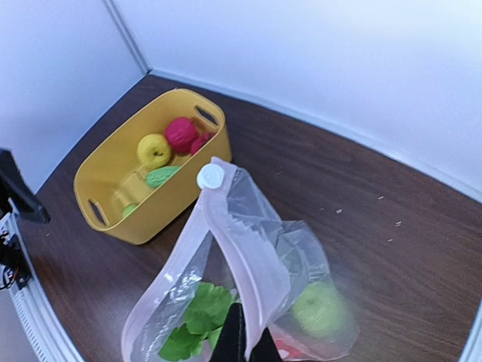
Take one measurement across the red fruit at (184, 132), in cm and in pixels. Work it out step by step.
True span ≈ 6.4 cm
Endpoints: (171, 145), (193, 124)
Span in pixels = √((193 − 171)² + (145 − 124)²) = 30 px
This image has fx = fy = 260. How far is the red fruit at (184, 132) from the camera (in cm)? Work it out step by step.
Depth = focal length × true span ÷ span in pixels = 260 × 6.4 ÷ 30 = 55.5 cm
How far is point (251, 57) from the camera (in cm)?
53.6
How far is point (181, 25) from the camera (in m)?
0.571
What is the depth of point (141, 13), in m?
0.617
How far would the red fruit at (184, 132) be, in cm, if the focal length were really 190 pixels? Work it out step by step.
Depth = focal length × true span ÷ span in pixels = 190 × 6.4 ÷ 30 = 40.5 cm
